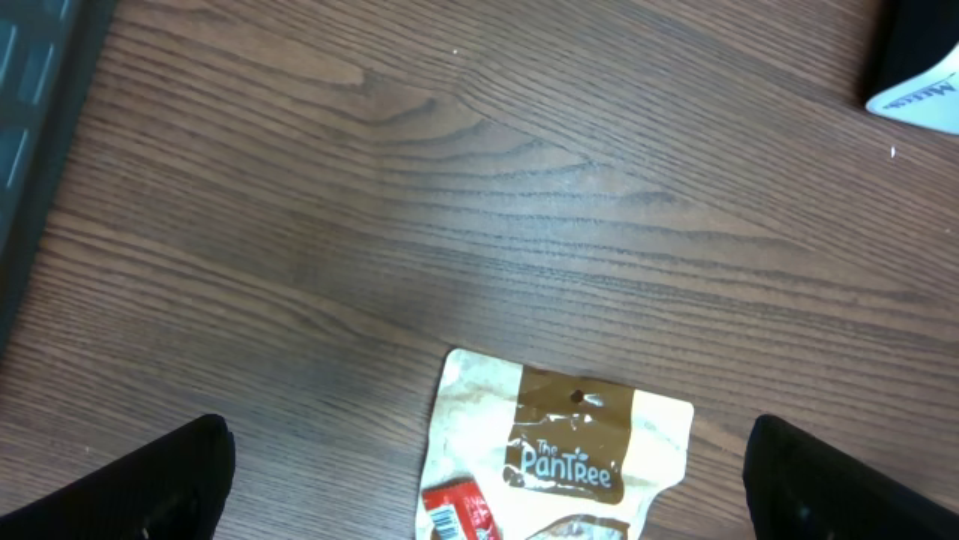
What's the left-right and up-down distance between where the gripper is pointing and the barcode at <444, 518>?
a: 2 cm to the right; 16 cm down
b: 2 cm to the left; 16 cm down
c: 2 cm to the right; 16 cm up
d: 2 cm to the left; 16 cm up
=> b
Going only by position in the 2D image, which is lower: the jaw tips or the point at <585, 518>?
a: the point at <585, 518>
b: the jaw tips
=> a
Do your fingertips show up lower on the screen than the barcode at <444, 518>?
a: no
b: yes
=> a
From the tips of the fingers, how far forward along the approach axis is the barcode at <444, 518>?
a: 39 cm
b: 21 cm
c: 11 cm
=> c
